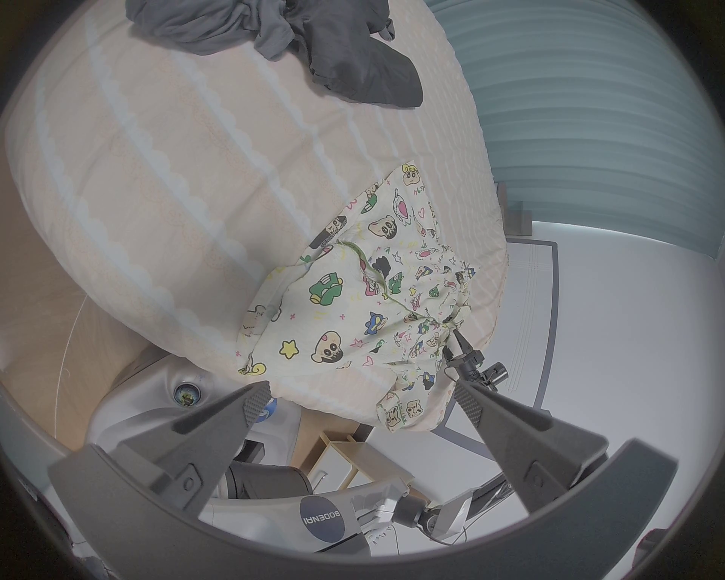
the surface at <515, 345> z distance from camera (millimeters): 893
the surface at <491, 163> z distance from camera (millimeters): 1185
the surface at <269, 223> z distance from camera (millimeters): 183
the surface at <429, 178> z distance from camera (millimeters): 400
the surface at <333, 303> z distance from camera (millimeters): 249
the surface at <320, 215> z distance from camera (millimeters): 224
